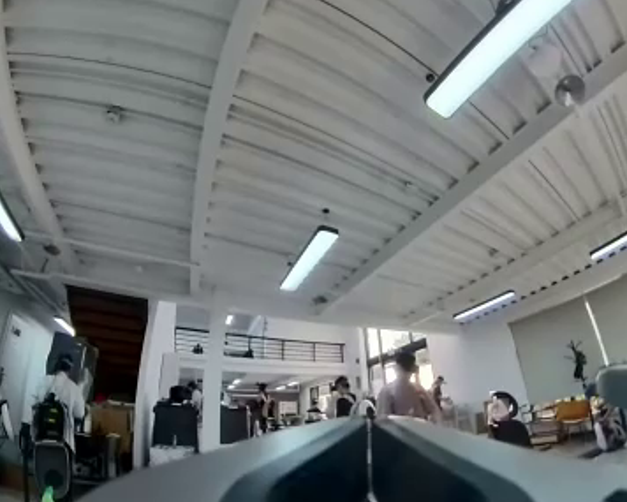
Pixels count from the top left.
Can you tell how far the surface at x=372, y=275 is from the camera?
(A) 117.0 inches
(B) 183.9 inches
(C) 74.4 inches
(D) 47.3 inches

A

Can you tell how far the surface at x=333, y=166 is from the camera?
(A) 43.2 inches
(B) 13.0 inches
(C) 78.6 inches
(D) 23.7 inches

C

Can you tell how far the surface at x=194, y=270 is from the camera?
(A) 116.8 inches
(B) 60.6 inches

A

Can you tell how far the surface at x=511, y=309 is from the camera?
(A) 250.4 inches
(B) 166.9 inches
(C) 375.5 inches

B

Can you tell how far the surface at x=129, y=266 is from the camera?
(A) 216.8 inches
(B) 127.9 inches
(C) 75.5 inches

B

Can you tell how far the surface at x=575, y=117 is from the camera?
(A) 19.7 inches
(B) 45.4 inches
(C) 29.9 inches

B

